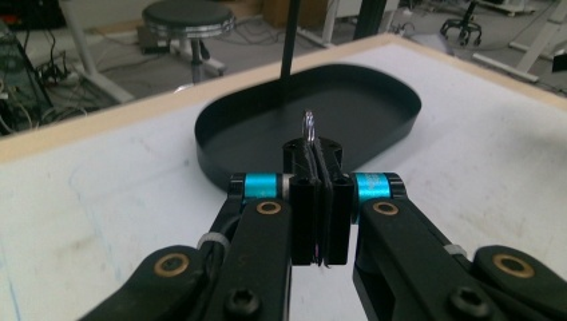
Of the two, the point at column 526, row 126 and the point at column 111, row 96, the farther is the point at column 111, row 96.
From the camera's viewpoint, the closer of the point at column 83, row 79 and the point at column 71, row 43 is the point at column 83, row 79.
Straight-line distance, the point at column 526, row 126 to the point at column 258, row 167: thirty-nine centimetres.
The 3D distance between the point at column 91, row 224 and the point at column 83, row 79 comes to one hundred sixty-six centimetres.
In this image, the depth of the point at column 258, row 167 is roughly twenty-eight centimetres.
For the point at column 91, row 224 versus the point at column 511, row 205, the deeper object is the point at column 511, row 205.
